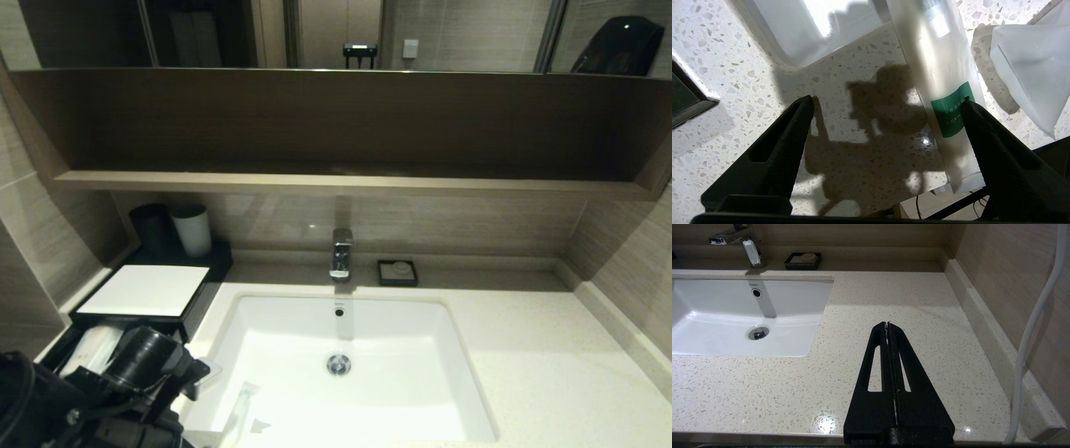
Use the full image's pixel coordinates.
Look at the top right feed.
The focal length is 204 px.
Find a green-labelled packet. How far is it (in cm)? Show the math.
Location: (945, 93)
Endpoints: (920, 98), (978, 79)
Size in pixels = sqrt((978 - 920)**2 + (98 - 79)**2) = 61 px
Actual size ~ 4.0 cm
Distance = focal length * actual size / size in pixels = 204 * 4.0 / 61 = 13.4 cm
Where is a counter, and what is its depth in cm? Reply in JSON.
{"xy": [719, 62], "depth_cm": 12.6}
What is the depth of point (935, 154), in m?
0.151
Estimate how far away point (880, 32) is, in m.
0.120
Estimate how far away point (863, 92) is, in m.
0.133
